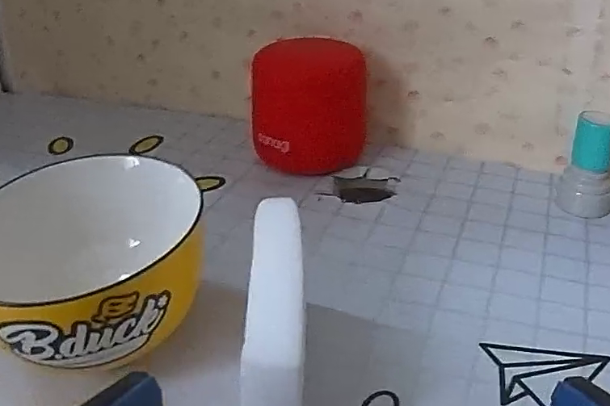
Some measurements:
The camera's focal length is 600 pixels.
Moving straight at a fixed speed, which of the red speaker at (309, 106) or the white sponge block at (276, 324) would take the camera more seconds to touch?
the red speaker
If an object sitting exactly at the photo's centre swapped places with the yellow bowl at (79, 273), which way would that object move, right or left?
left
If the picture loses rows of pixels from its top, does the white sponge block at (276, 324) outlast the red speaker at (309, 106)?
yes
